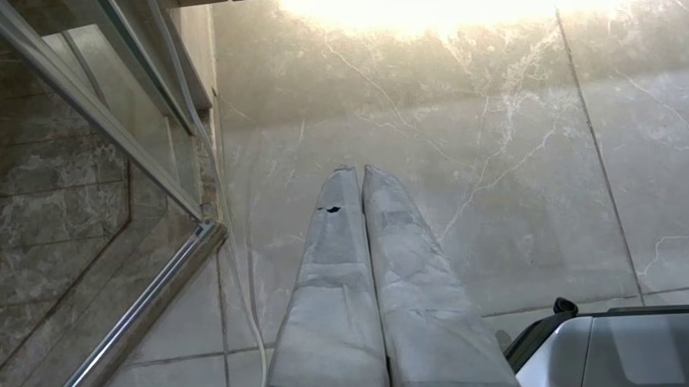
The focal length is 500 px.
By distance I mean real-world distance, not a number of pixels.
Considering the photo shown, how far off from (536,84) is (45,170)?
75.6 cm

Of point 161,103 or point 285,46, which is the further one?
point 285,46

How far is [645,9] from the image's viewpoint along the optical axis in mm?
862

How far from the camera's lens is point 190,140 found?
0.699 meters

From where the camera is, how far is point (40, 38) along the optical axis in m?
0.295

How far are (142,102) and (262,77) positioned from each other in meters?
0.328

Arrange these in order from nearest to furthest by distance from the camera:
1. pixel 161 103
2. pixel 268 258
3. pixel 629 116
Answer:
pixel 161 103 < pixel 268 258 < pixel 629 116

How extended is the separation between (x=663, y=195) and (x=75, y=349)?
0.852 metres

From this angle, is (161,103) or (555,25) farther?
(555,25)

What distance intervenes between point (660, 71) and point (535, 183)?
0.289 meters

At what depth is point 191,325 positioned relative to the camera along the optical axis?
2.148 feet

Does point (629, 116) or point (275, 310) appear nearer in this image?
point (275, 310)

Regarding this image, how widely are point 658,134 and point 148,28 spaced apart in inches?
29.26

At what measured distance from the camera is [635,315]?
0.463 metres

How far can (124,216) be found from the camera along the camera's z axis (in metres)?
0.679

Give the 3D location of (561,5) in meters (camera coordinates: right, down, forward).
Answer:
(0.355, -0.310, 0.858)

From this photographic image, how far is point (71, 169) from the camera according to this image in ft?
2.278

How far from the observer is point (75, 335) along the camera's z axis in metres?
0.617

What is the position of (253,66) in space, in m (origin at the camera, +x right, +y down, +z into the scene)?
(-0.151, -0.203, 0.800)

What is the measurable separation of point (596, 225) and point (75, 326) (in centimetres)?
73.8

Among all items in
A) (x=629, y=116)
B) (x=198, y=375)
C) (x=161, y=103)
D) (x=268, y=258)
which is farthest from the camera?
(x=629, y=116)

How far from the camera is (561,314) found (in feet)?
1.524

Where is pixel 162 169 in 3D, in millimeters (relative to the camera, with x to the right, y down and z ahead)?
(-195, -24, 515)
